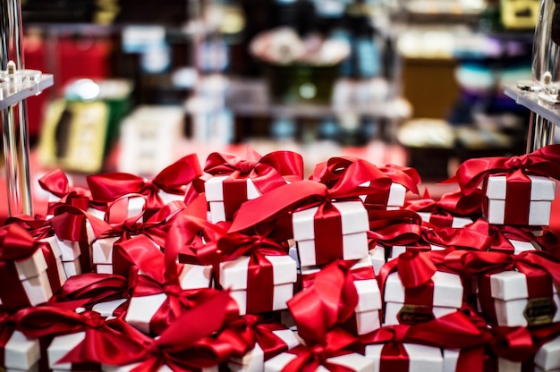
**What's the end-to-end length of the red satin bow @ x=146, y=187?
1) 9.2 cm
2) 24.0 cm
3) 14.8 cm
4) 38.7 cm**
1

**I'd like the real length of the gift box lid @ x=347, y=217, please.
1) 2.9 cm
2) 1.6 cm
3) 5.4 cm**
3

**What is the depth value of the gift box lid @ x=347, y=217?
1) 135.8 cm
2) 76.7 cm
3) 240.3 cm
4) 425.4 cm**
2

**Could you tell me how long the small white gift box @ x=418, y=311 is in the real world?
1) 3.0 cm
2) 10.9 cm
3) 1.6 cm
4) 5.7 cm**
4

